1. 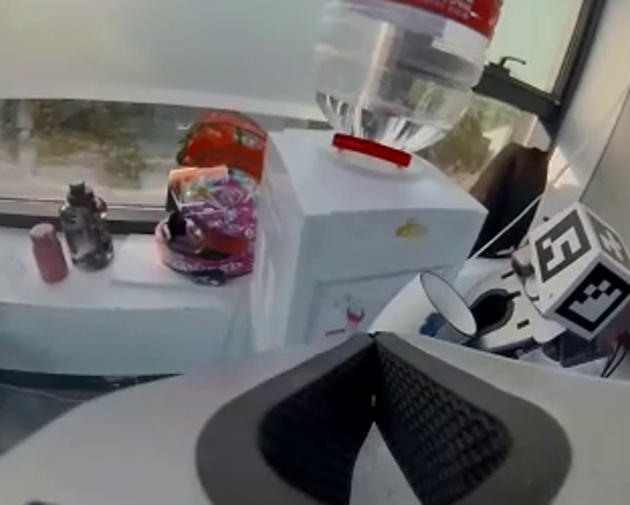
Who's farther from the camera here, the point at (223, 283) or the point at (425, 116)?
point at (223, 283)

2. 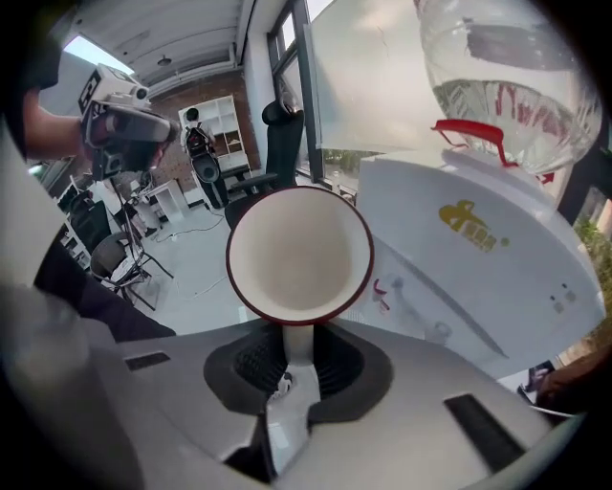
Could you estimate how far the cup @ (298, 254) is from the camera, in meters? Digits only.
0.097

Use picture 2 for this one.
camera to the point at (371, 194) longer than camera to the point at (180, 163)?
No.

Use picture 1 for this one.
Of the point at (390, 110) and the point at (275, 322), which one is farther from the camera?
point at (275, 322)

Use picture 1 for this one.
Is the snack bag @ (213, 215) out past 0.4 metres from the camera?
Yes.

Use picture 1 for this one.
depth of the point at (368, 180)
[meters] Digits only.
0.397

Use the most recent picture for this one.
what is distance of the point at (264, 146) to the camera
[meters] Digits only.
2.099

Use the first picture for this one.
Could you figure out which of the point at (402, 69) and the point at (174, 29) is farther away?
point at (174, 29)

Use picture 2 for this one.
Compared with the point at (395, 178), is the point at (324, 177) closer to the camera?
No.

